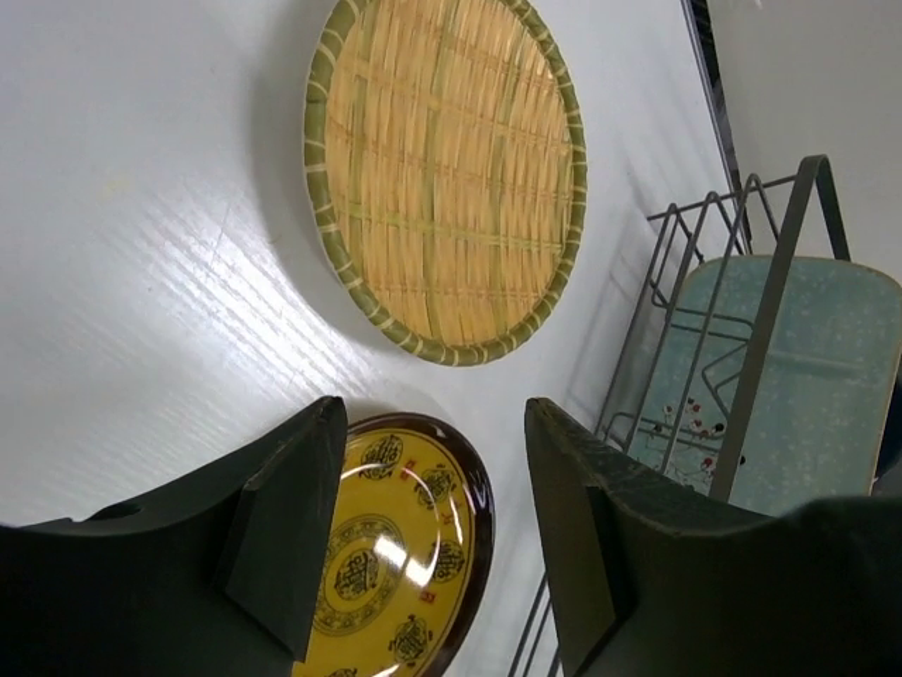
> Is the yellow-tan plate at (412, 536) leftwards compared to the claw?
Yes.
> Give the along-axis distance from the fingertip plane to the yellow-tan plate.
Approx. 1.5 cm.
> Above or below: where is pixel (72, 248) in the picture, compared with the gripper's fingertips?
Above.
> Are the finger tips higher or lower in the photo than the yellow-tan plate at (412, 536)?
Higher.
